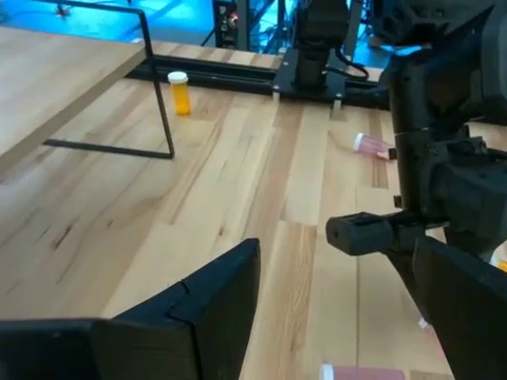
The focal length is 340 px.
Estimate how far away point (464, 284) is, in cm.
7.8
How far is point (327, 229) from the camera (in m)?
0.262
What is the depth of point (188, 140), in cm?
48.6
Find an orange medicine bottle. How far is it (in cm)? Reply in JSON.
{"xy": [176, 77], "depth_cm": 49.6}
